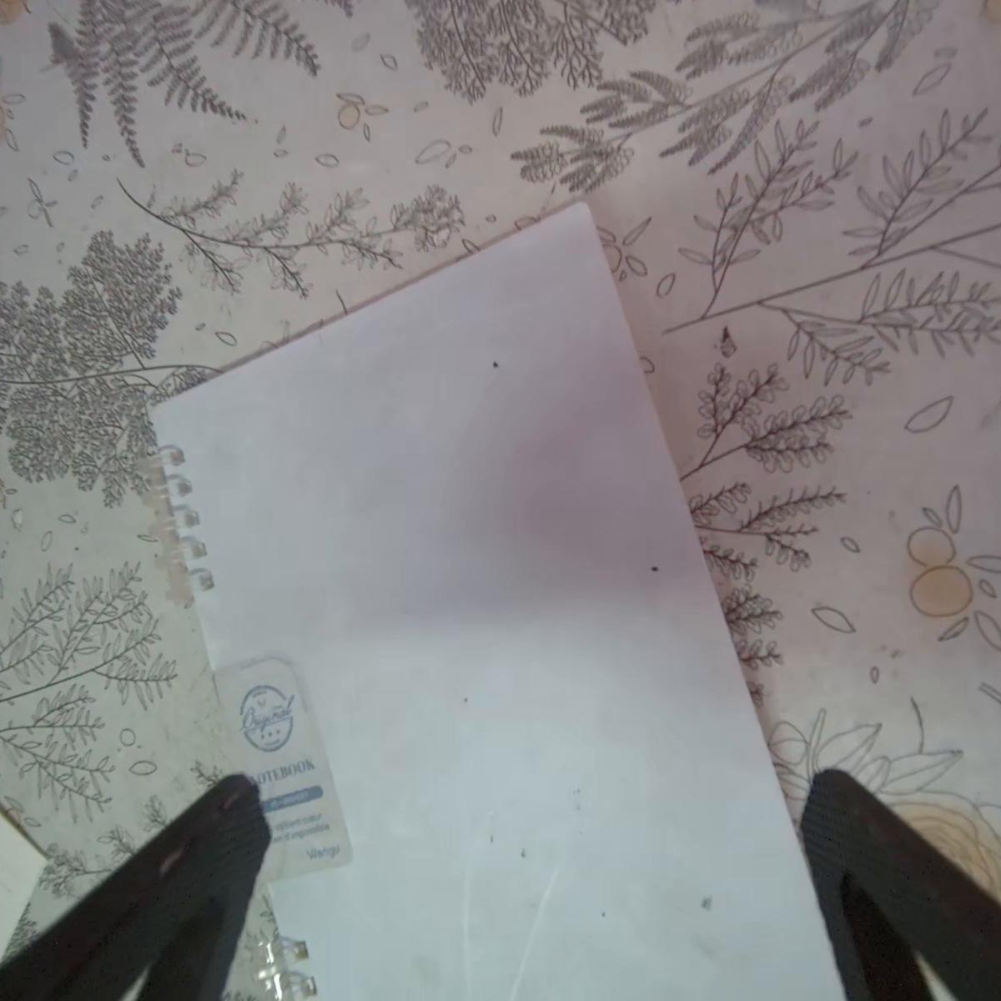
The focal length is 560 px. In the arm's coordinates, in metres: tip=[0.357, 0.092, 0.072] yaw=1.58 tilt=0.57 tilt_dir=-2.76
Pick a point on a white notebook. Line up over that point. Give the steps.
White notebook: pixel (442, 533)
Spot straight below the gripper: (584, 704)
Offset right in the image ≈ -0.043 m
Offset up in the image ≈ 0.043 m
Image right, in the arm's axes = (cos(yaw), sin(yaw)) = (cos(1.58), sin(1.58)) = (-0.009, 1.000)
Image up, in the arm's axes = (-sin(yaw), cos(yaw)) = (-1.000, -0.009)
Move = offset right * image right + offset up * image up = -0.043 * (-0.009, 1.000) + 0.043 * (-1.000, -0.009) = (-0.043, -0.043) m
Goal = tip + move = (0.357, 0.092) + (-0.043, -0.043) = (0.314, 0.049) m
Distance to move = sqrt((-0.043)^2 + (-0.043)^2) = 0.061 m
Lined up to begin with (within 0.02 m)? 0.061 >= 0.02, so no
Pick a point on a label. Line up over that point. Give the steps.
Label: pixel (269, 721)
Spot straight below the gripper: (584, 704)
Offset right in the image ≈ -0.101 m
Offset up in the image ≈ -0.013 m
Image right, in the arm's axes = (cos(yaw), sin(yaw)) = (cos(1.58), sin(1.58)) = (-0.009, 1.000)
Image up, in the arm's axes = (-sin(yaw), cos(yaw)) = (-1.000, -0.009)
Move = offset right * image right + offset up * image up = -0.101 * (-0.009, 1.000) + (-0.013) * (-1.000, -0.009) = (0.014, -0.101) m
Goal = tip + move = (0.357, 0.092) + (0.014, -0.101) = (0.371, -0.009) m
Distance to move = sqrt(0.014^2 + (-0.101)^2) = 0.102 m
Lined up to begin with (within 0.02 m)? 0.102 >= 0.02, so no
